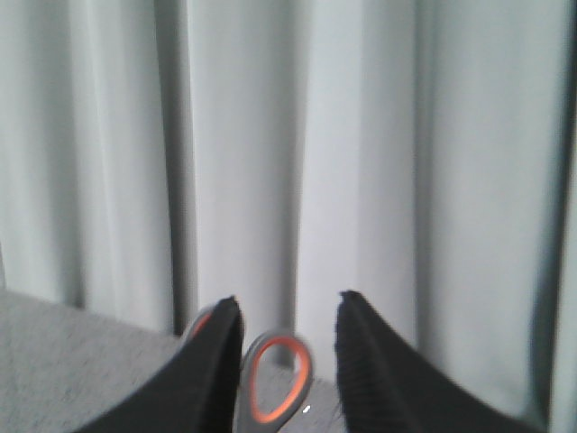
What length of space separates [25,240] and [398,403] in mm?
616

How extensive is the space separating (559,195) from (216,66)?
1.033 ft

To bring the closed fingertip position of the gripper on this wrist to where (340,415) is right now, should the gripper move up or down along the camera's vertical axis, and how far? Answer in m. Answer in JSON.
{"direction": "down", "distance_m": 0.161}

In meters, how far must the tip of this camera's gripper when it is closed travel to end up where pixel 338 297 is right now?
0.316

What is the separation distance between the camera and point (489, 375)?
43.2 centimetres

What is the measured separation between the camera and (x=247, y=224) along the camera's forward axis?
1.502ft

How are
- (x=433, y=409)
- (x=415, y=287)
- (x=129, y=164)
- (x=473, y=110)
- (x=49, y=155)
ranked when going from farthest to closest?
(x=49, y=155) > (x=129, y=164) > (x=415, y=287) > (x=473, y=110) > (x=433, y=409)

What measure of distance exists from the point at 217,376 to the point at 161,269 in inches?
17.91

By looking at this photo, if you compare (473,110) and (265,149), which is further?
(265,149)

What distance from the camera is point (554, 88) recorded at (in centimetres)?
34.1

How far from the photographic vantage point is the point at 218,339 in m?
0.087

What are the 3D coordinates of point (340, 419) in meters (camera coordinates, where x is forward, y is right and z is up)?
(0.406, 0.044, -0.193)

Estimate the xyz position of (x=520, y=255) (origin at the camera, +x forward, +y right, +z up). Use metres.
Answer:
(0.387, 0.199, -0.042)

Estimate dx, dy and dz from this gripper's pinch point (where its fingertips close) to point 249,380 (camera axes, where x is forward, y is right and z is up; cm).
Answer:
(12.0, -2.3, -6.0)

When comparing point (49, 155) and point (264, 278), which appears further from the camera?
point (49, 155)

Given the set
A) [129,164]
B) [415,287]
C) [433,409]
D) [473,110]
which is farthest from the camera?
[129,164]

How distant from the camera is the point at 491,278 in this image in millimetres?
404

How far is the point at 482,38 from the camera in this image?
0.363 meters

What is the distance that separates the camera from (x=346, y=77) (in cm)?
37.1

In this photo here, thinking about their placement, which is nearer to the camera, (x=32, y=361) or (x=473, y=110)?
(x=473, y=110)

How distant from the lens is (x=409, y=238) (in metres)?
0.401

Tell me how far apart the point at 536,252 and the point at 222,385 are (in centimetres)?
37.5

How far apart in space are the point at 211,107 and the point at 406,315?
0.882 ft

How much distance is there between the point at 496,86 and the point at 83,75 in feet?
1.465

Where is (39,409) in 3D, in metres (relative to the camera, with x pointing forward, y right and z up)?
(0.392, -0.223, -0.178)

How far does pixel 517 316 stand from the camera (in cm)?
40.2

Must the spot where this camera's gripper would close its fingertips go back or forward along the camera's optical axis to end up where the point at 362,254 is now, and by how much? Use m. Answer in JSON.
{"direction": "forward", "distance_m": 0.281}
